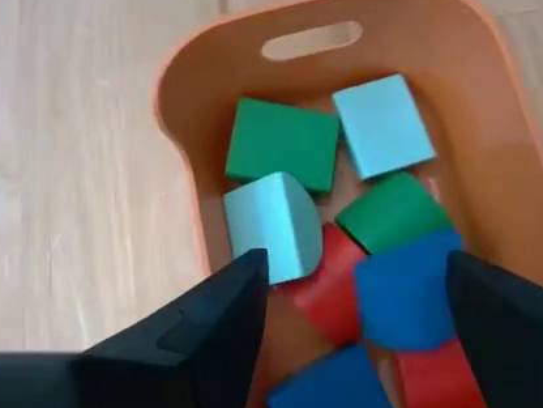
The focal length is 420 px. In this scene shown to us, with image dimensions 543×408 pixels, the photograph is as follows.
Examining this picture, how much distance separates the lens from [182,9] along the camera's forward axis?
0.198m

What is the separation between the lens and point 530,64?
171mm

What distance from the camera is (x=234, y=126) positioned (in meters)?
0.154

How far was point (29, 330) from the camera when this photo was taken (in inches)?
7.05

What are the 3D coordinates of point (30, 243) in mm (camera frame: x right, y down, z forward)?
(-99, 16, 186)

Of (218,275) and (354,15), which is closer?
(218,275)

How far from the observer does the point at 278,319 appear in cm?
16.4

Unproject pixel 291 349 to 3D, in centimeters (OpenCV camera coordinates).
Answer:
(0.8, 5.5, 16.1)

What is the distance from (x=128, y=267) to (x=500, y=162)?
0.146 metres

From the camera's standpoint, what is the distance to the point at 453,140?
0.514 ft

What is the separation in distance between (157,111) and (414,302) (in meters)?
0.098

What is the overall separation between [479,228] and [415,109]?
0.166 feet

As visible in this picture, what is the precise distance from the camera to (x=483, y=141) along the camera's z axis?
13.6 cm

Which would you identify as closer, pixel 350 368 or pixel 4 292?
pixel 350 368

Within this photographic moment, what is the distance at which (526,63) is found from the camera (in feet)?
0.563

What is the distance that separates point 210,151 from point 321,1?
62 millimetres

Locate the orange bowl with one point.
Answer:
(518,118)

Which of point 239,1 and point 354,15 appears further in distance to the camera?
point 239,1
